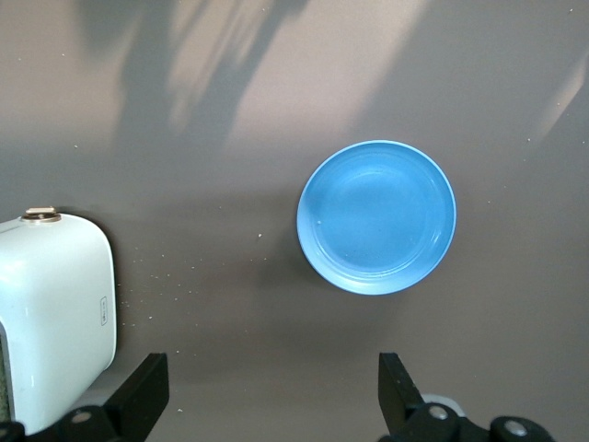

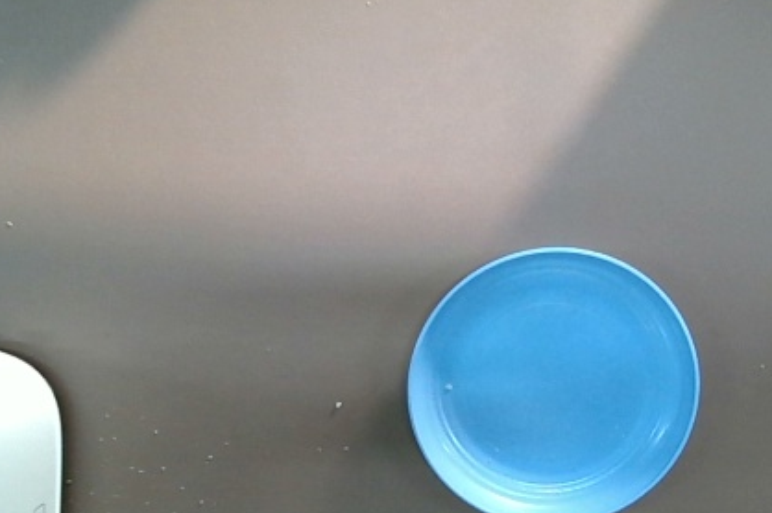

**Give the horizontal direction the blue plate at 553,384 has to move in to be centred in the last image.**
left

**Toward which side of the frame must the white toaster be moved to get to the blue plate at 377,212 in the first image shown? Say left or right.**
right

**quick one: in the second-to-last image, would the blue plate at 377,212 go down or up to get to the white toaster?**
down

